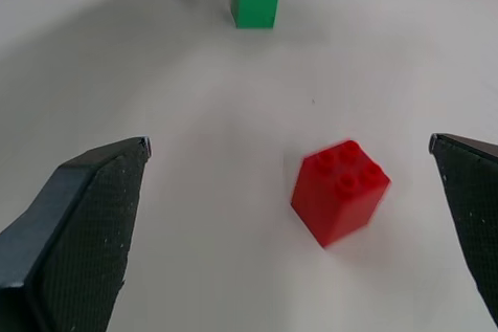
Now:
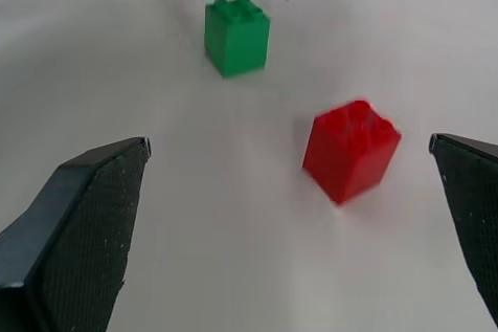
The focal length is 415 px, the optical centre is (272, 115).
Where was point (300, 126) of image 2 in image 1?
[291, 159]
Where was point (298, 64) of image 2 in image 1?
[293, 92]
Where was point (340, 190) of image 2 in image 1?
[327, 232]
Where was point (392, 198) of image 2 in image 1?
[380, 240]
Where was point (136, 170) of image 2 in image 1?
on the gripper
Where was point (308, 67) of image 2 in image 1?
[303, 96]
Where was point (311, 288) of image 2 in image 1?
out of view
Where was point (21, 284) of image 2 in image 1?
on the gripper
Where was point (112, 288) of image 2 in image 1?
on the gripper
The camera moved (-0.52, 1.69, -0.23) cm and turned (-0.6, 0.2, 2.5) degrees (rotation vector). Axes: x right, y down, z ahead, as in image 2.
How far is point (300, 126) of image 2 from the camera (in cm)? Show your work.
In image 1: (291, 159)
Lens distortion: small
Corrected for the turn = (291, 159) rotated by (0.6, -0.2, -2.5) degrees = (291, 154)
Disparity in y = 154 − 126 = 28 px
Pixels from centre = 154 − 115 = 39 px
Depth = (focal length × move down − pixels from centre × move ahead) / disparity = (415 × 1.69 − 39 × (-0.23)) / 28 = (701.35 − (-8.97)) / 28 = 710.32 / 28 = 25.4 cm
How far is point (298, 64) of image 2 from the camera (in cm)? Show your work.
In image 1: (293, 92)
Lens distortion: small
Corrected for the turn = (293, 92) rotated by (0.6, -0.2, -2.5) degrees = (290, 87)
Disparity in y = 87 − 64 = 23 px
Pixels from centre = 87 − 115 = -28 px
Depth = (focal length × move down − pixels from centre × move ahead) / disparity = (415 × 1.69 − (-28) × (-0.23)) / 23 = (701.35 − 6.44) / 23 = 694.91 / 23 = 30.2 cm
